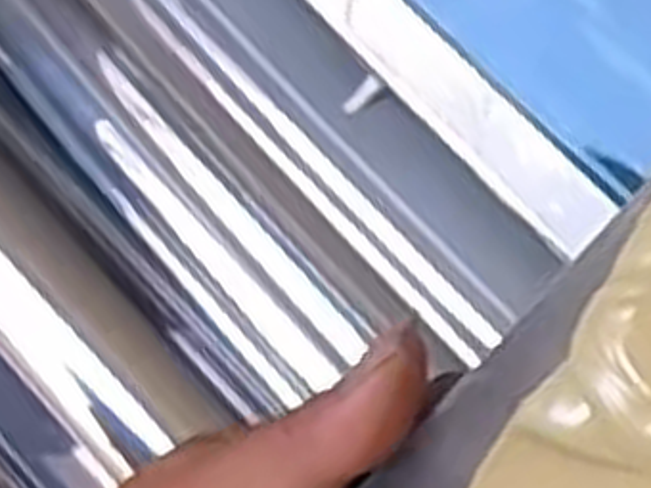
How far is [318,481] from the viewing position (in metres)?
0.295

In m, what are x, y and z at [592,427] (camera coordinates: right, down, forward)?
(0.050, 0.035, 0.285)

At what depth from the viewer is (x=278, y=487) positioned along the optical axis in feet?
0.968

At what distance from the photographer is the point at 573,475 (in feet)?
0.954

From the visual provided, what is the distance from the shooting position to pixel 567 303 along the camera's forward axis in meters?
0.286

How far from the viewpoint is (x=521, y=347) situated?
290 millimetres

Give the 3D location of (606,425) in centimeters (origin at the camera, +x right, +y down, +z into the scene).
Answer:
(5.3, 3.4, 28.4)

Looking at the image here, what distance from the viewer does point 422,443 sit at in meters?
0.300

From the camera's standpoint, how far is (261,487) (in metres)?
0.296

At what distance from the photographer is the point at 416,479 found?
30.1 centimetres

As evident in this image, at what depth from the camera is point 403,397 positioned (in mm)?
290
